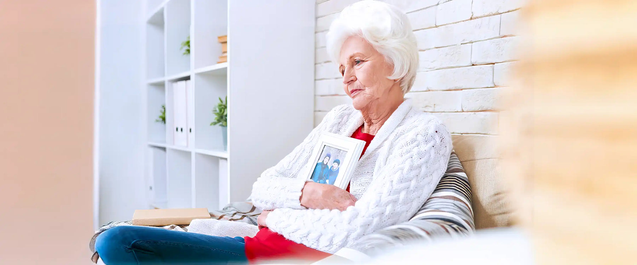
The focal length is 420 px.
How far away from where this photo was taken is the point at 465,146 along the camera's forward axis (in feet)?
2.79

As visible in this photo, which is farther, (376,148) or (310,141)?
(310,141)

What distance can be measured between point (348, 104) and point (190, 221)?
481 millimetres

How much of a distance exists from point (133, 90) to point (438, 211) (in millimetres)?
2104

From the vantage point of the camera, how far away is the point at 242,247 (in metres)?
0.84

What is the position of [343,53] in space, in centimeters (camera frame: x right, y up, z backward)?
(5, 17, -92)

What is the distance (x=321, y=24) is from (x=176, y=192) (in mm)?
1102

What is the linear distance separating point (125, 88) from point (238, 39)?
1.28 metres

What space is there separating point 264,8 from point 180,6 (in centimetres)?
72

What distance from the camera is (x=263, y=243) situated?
832 mm

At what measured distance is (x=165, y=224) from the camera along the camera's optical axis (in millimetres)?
981

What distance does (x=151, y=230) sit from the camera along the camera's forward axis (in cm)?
77

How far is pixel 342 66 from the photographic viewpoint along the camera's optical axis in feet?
3.10

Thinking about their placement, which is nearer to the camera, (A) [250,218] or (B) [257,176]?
(A) [250,218]

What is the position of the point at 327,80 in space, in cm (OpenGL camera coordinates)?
(3, 18, -144)

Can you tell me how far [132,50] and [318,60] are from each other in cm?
132

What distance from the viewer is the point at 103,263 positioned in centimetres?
82

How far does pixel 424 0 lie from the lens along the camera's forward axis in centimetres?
109

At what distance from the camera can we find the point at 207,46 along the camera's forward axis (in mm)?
1591

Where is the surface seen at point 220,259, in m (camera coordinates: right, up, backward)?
(-0.18, -0.24, -0.79)

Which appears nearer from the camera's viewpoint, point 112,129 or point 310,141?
point 310,141

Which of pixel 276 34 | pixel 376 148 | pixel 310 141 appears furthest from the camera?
pixel 276 34

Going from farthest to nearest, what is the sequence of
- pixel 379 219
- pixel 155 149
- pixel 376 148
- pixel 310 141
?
pixel 155 149
pixel 310 141
pixel 376 148
pixel 379 219
